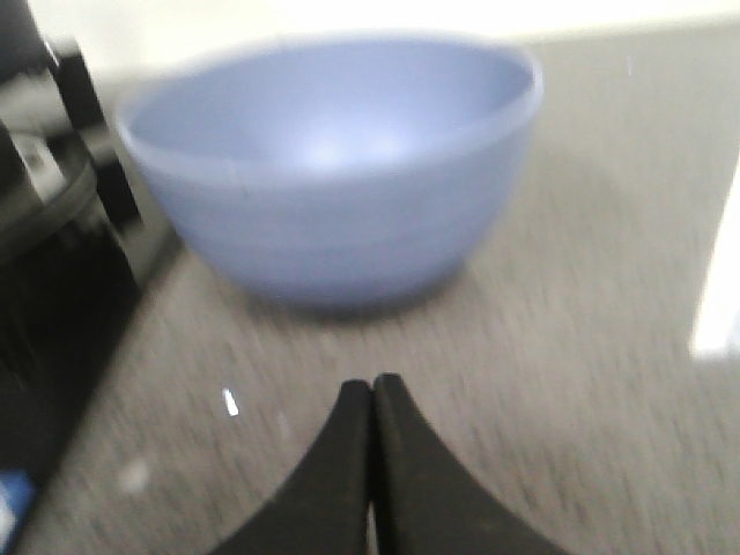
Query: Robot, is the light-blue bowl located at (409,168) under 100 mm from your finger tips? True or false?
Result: True.
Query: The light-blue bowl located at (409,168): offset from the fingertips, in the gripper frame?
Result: Right 9 mm; up 44 mm; forward 45 mm.
